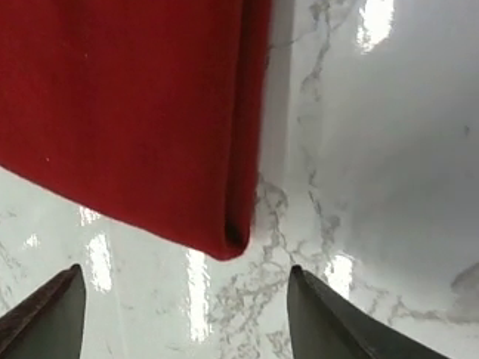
To grasp the red cloth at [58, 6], the jaws have to slide left.
In the pointing direction, the distance still to close between the jaws and the red cloth is 6.3 centimeters.
